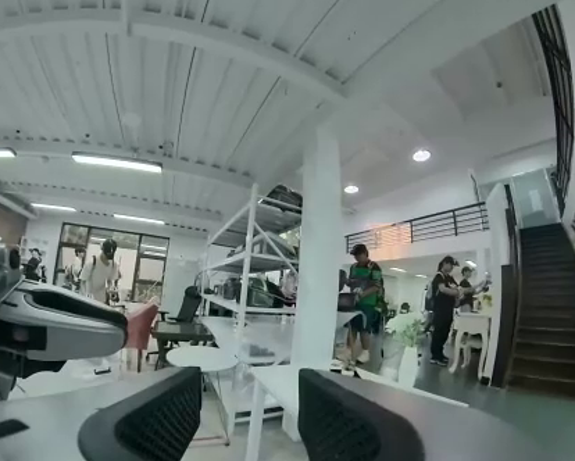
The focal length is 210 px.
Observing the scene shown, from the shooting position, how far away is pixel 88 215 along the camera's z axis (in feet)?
13.869

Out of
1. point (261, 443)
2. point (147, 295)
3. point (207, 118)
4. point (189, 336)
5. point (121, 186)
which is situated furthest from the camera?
point (147, 295)

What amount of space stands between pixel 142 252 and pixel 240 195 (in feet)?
10.664

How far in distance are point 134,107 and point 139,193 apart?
2729 millimetres

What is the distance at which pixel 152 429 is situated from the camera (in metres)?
0.042

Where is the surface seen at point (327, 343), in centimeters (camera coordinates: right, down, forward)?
(32.5, 84.0, 145.8)

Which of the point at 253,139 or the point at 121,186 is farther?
the point at 121,186

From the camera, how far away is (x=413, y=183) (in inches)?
248.44

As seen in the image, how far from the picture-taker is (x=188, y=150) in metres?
2.639

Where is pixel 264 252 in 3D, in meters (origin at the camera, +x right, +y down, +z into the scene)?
(-0.191, 0.180, 1.774)

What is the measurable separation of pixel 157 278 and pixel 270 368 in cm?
511.6

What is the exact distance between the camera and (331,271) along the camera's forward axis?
1.609 m

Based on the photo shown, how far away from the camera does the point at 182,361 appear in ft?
3.482

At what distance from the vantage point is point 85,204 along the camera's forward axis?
3749 mm

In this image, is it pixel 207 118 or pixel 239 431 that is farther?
pixel 207 118

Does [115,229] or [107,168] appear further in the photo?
[115,229]

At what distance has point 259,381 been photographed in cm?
80.2

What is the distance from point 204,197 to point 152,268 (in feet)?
8.384

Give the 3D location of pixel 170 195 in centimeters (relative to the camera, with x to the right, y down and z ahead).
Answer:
(-244.4, -82.9, 407.4)

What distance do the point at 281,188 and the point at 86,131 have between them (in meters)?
2.627

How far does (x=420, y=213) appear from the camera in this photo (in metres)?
5.989

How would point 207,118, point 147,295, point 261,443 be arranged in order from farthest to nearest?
point 147,295, point 207,118, point 261,443

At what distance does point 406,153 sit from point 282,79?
470.5 cm
